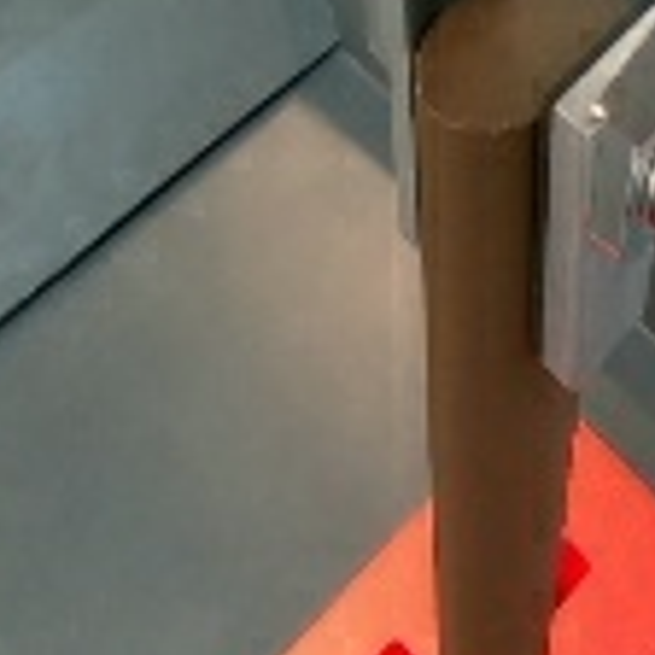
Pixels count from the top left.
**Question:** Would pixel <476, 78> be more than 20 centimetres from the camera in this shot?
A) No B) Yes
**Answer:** A

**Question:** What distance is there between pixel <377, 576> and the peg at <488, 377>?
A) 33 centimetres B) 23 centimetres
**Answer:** B

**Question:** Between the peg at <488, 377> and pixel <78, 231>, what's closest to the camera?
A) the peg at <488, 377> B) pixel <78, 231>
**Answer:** A

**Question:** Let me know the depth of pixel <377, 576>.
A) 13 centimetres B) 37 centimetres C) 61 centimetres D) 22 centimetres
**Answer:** B

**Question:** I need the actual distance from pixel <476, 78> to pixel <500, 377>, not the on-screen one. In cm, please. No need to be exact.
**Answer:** 4 centimetres

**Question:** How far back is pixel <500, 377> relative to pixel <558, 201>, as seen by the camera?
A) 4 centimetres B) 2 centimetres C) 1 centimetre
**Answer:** B

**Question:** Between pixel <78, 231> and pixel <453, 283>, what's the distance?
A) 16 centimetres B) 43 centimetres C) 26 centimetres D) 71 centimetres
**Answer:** B

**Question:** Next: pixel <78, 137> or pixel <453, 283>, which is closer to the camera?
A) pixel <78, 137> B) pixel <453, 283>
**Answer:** B

